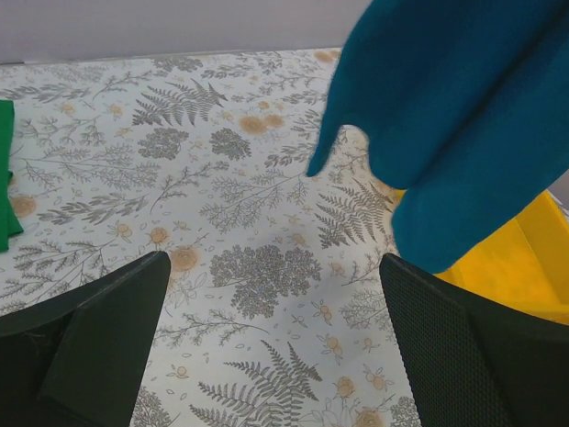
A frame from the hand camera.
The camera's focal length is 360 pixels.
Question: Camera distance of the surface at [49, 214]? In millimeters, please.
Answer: Looks like 368 millimeters.

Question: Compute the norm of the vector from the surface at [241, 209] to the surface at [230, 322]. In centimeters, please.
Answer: Straight line: 14.4 centimeters.

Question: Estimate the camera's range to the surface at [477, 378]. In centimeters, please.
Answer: About 7.8 centimeters from the camera.

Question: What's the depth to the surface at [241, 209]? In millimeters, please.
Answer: The camera is 448 millimeters from the surface at [241, 209].

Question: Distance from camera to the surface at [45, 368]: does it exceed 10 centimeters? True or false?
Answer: False.

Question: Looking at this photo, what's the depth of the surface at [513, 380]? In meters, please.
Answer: It's 0.066 meters away.

